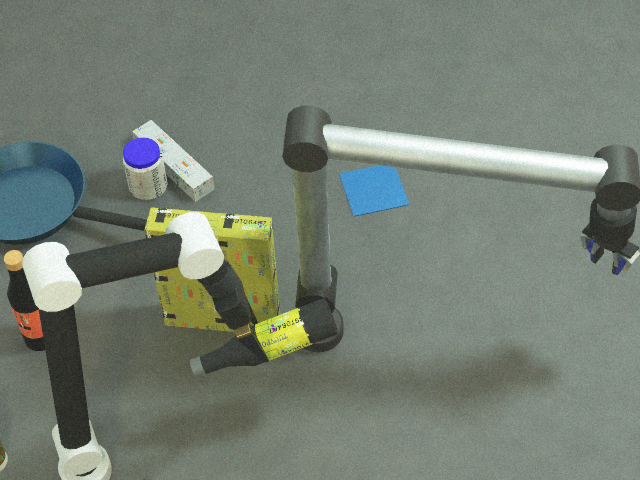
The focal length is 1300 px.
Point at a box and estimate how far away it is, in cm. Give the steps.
Location: (178, 162)
Opposite edges: (165, 169), (183, 150)
Size in the image = √((183 − 165)² + (169 − 150)²) = 26 px
Real size ≈ 5.0 cm
Depth = focal length × real size ÷ size in the image = 1300 × 5.0 ÷ 26 = 250.0 cm
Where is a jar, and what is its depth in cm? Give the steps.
Location: (144, 168)
Opposite edges: (138, 138), (150, 198)
Size in the image = √((150 − 138)² + (198 − 138)²) = 61 px
Real size ≈ 11.7 cm
Depth = focal length × real size ÷ size in the image = 1300 × 11.7 ÷ 61 = 249.3 cm
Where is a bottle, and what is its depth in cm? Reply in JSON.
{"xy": [23, 302], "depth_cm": 215.0}
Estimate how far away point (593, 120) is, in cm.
255.7
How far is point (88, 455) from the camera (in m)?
2.012
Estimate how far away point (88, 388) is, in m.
2.213
